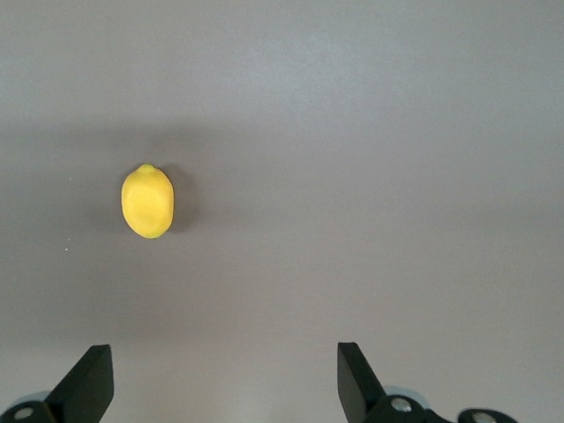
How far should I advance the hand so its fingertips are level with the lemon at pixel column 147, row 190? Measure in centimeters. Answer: About 28 cm.
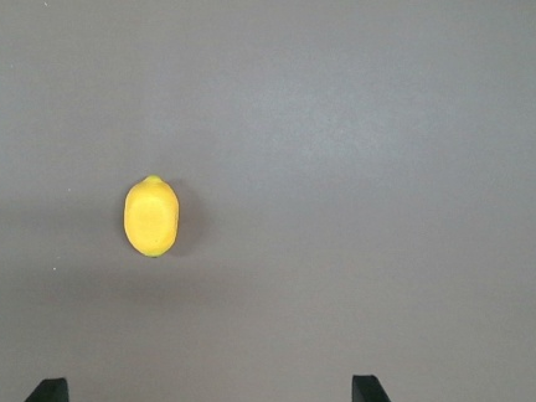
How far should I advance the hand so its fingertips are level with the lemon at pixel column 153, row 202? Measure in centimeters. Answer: About 36 cm.
